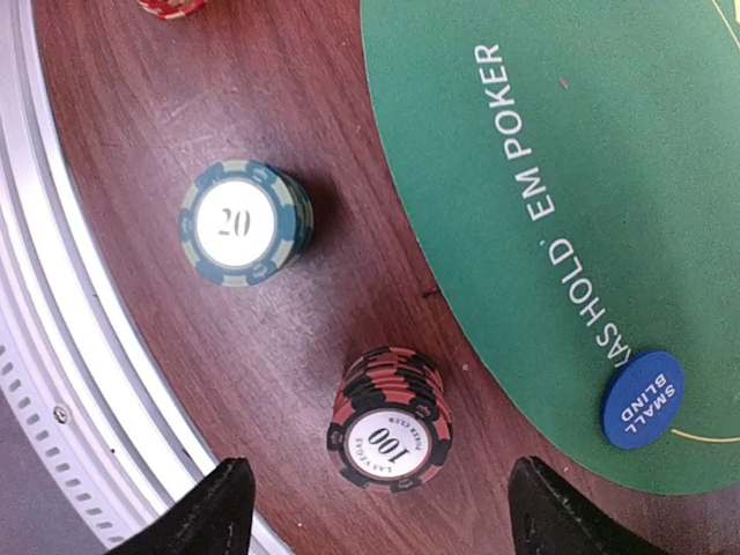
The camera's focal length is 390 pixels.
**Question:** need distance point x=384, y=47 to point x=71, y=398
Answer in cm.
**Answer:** 22.2 cm

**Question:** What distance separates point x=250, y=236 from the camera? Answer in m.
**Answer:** 0.114 m

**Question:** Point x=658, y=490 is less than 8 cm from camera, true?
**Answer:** nope

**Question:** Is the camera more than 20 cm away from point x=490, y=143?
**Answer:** nope

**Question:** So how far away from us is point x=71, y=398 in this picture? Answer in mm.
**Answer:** 154 mm

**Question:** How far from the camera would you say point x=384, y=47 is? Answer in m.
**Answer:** 0.132 m

